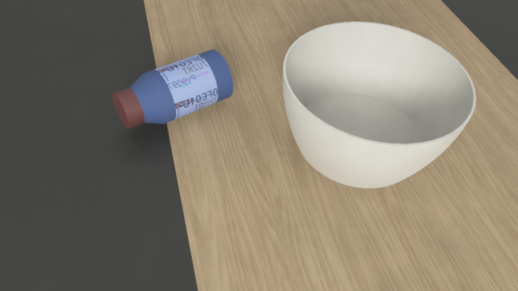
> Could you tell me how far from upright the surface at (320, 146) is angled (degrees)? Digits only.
12
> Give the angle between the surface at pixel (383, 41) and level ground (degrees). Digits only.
83
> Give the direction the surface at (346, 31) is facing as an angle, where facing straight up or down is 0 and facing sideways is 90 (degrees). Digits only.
86
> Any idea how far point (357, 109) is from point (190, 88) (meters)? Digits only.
0.145
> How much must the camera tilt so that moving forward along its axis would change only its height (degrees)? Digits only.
42
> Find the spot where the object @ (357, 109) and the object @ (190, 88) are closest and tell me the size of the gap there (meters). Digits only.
0.047
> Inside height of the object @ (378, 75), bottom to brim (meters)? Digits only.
0.062
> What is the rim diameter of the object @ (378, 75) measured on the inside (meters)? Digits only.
0.134
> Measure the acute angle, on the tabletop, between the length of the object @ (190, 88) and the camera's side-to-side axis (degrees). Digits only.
35
